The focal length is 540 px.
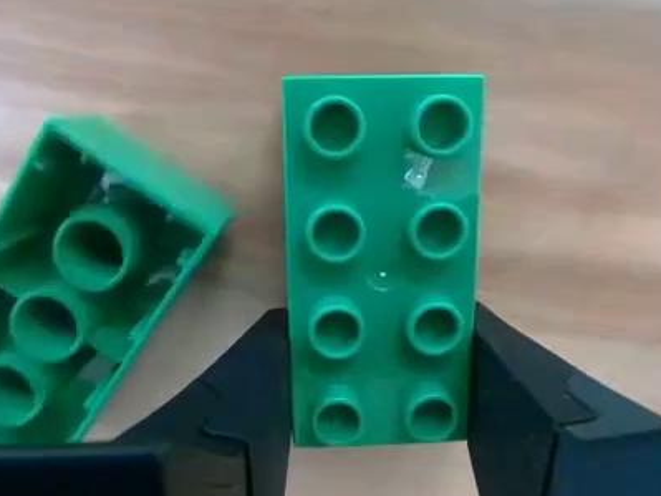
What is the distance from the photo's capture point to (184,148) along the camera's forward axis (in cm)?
10.7

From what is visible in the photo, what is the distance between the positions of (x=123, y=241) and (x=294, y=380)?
1.45 inches

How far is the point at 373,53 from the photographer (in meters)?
0.102

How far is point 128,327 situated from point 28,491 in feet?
0.209

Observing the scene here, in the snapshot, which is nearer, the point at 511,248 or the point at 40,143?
the point at 40,143

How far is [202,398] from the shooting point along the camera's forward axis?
6.9cm

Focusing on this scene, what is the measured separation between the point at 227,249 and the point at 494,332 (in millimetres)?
55

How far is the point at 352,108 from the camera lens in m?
0.080

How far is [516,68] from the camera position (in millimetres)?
102

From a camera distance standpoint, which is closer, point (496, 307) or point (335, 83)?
point (335, 83)

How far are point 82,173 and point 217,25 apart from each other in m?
0.038

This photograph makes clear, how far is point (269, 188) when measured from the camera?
0.109 meters

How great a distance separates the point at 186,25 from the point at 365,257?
5.7 centimetres

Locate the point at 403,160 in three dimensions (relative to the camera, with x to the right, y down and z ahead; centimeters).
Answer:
(1.1, -1.4, 8.3)

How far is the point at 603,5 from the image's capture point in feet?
0.325

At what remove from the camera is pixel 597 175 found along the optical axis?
0.107 m

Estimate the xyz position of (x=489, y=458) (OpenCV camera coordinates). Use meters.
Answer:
(0.024, 0.031, 0.081)

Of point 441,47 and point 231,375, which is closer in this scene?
point 231,375

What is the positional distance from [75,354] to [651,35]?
121 millimetres

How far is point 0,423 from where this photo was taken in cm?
9.4

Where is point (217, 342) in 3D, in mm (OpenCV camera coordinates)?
(-25, 21, 118)
